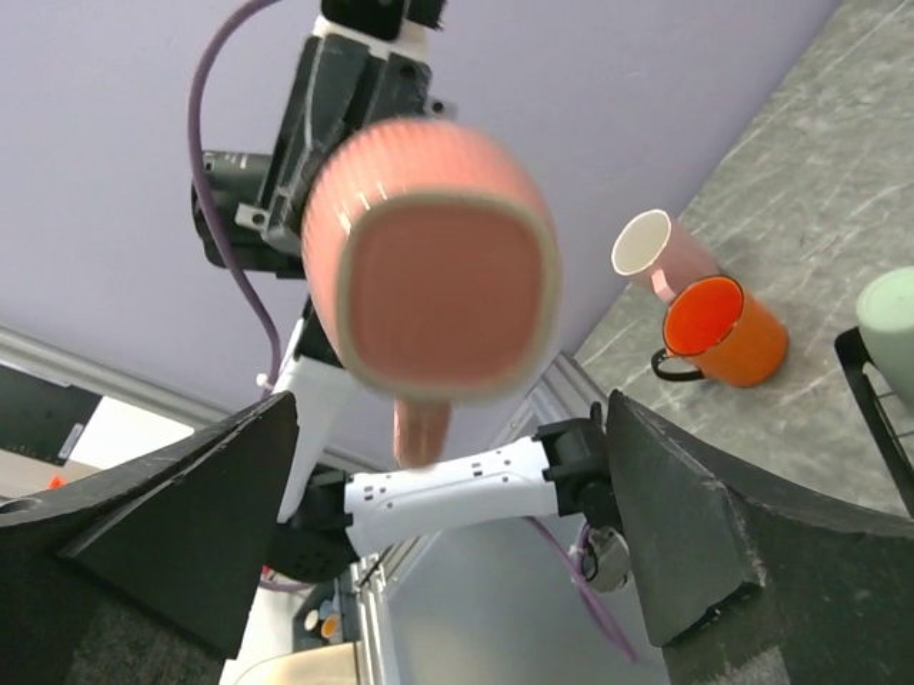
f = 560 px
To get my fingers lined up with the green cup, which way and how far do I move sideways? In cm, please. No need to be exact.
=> Right by 27 centimeters.
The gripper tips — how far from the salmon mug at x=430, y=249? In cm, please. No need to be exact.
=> 5 centimeters.
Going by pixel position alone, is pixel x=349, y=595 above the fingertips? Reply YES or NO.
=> NO.
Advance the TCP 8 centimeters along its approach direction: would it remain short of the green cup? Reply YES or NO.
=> YES.
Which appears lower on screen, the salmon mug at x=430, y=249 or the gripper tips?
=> The gripper tips.
